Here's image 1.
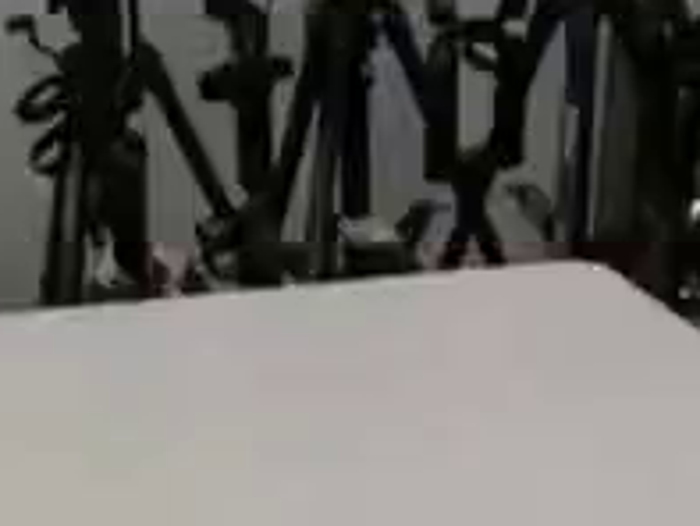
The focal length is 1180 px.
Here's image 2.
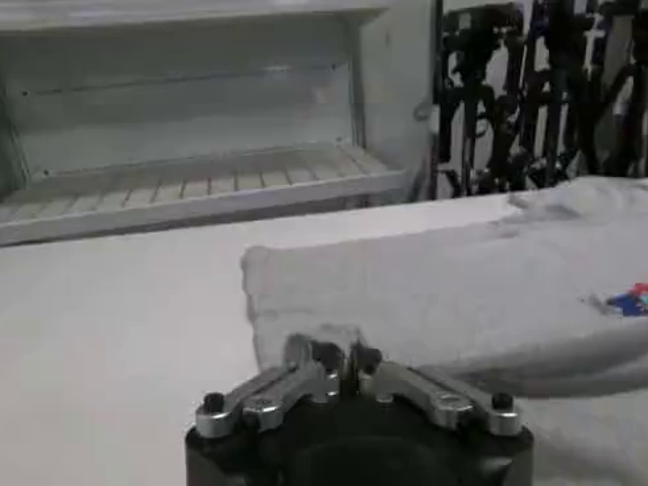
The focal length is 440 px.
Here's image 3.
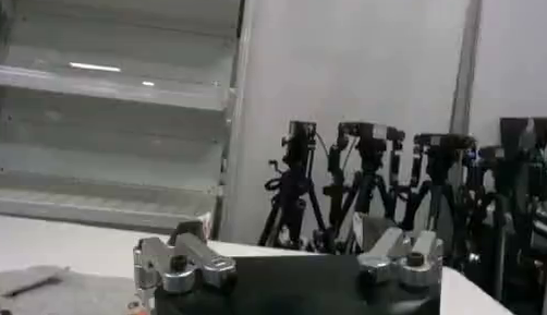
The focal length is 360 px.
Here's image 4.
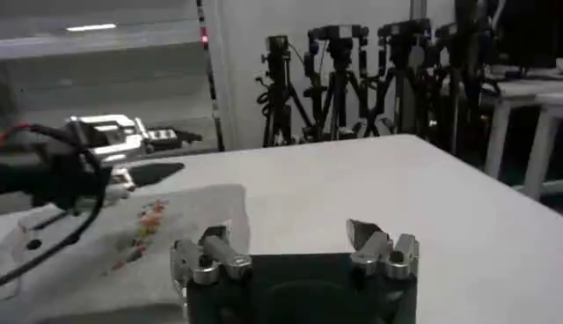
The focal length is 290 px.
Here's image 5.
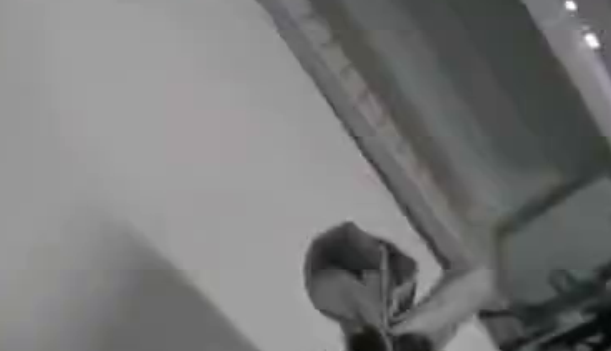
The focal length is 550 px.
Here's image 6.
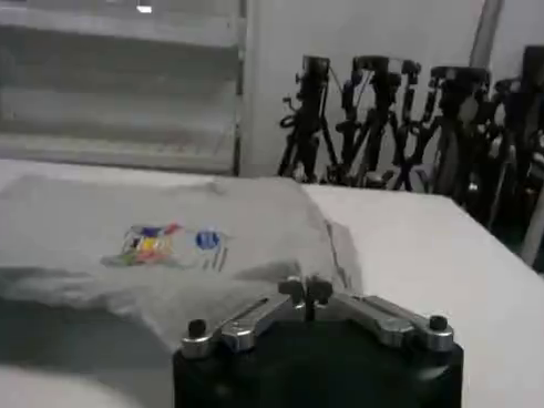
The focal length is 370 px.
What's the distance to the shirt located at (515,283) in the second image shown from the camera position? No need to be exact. Roughly 38 cm
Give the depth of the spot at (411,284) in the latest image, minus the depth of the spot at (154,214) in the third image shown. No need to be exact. -62 cm
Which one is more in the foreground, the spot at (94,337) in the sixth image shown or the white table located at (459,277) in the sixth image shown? The spot at (94,337) in the sixth image shown
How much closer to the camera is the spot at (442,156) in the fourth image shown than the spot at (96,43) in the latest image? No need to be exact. 85 cm
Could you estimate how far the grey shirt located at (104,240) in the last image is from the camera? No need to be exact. Roughly 51 cm
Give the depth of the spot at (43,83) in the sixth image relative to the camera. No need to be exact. Roughly 144 cm
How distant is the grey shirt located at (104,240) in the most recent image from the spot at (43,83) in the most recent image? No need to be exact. Roughly 123 cm
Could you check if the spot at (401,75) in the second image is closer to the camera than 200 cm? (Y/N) Y
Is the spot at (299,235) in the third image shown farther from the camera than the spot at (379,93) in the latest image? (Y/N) N
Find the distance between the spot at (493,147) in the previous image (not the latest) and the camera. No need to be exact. Roughly 133 cm
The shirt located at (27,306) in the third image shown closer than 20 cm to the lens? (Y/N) N
